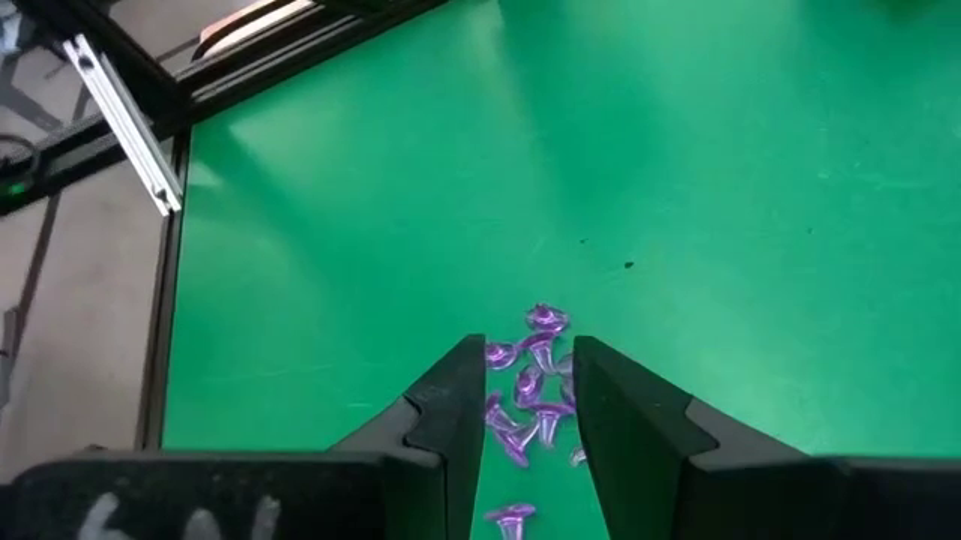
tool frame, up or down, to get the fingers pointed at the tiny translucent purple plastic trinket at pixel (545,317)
It's down.
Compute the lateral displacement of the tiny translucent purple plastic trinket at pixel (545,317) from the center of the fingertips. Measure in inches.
0.9 inches right or so.
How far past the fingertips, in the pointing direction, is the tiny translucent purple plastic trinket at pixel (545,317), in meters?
0.149 meters from the fingertips.
